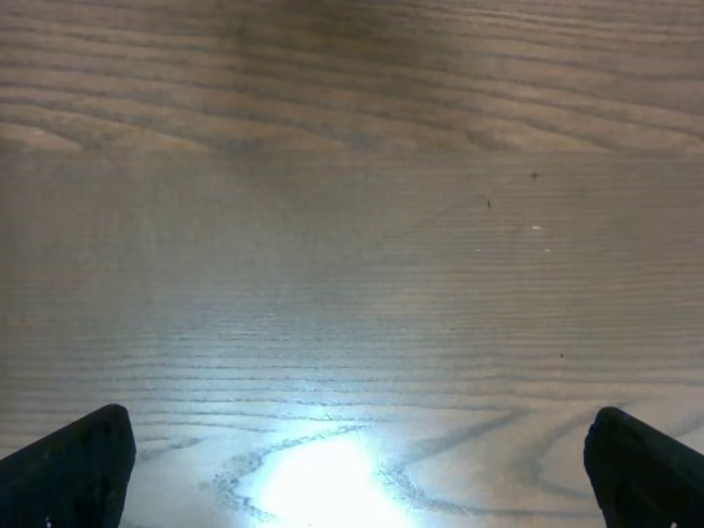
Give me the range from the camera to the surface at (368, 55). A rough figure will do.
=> Judging by eye, the surface at (368, 55) is 31 centimeters from the camera.
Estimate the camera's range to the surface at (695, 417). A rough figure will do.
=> The distance from the camera to the surface at (695, 417) comes out to 35 centimeters.
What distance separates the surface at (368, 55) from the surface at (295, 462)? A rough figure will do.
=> From the surface at (368, 55) to the surface at (295, 462) it is 27 centimeters.
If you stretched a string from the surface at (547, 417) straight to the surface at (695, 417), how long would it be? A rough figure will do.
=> As the crow flies, the surface at (547, 417) to the surface at (695, 417) is 12 centimeters.
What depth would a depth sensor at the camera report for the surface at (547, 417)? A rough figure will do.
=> In this image, the depth of the surface at (547, 417) is roughly 33 centimeters.
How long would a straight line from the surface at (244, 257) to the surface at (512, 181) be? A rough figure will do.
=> The real-world distance between the surface at (244, 257) and the surface at (512, 181) is approximately 19 centimeters.
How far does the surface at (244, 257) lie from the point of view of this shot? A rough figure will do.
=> From the viewpoint of this photo, the surface at (244, 257) is 30 centimeters away.
